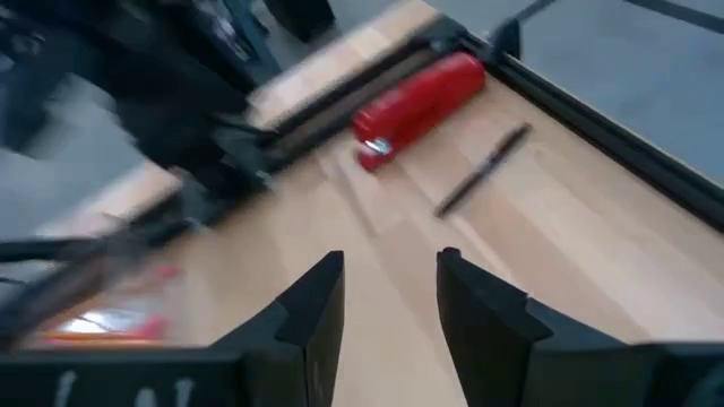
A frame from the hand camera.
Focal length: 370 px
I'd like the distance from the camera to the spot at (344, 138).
49.4 cm
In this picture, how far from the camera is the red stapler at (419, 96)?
41.5 cm
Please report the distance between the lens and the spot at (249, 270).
42.9 cm
